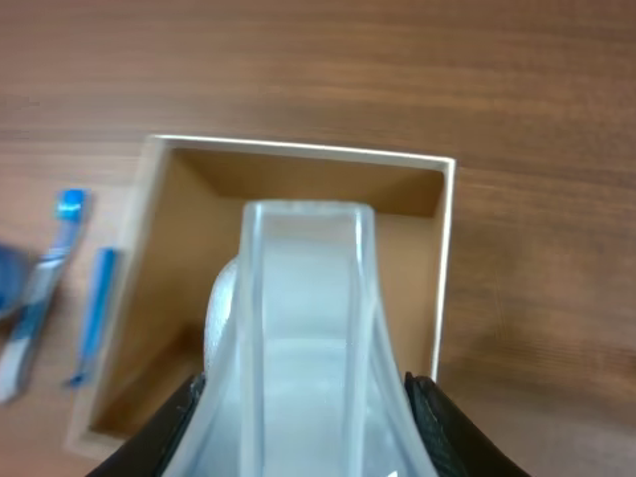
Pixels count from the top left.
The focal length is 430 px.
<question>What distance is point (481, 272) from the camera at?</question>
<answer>31.9 cm</answer>
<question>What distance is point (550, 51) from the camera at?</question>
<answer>35.8 cm</answer>
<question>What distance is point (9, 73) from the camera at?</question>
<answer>44.6 cm</answer>
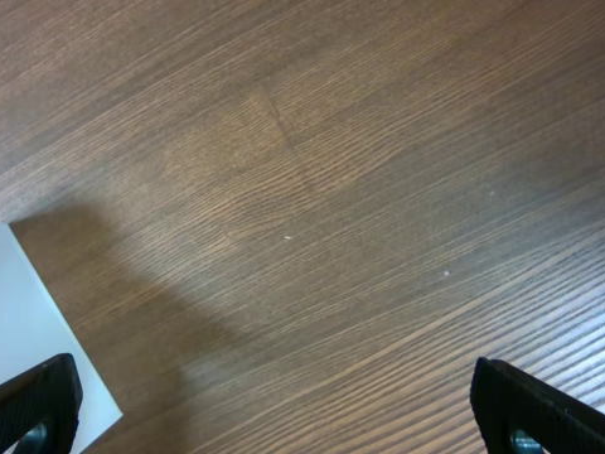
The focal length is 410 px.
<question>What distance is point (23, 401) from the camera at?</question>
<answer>7.1 cm</answer>
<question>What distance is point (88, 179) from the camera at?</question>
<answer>32.5 cm</answer>
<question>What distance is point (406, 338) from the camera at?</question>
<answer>30.6 cm</answer>
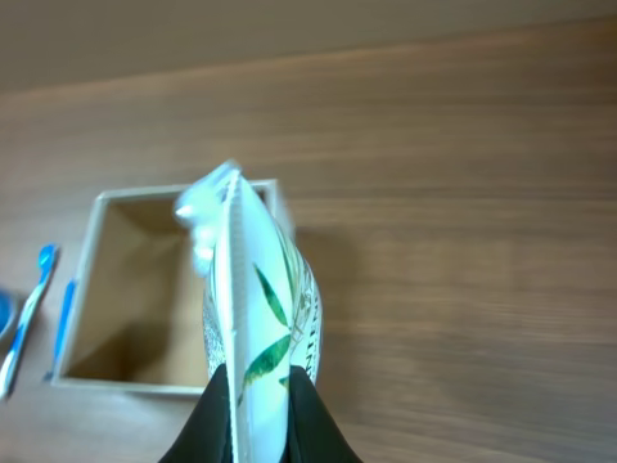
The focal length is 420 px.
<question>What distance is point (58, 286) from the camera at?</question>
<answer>48.9 cm</answer>
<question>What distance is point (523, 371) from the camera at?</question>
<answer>38.5 cm</answer>
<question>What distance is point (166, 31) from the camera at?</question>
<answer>54.8 cm</answer>
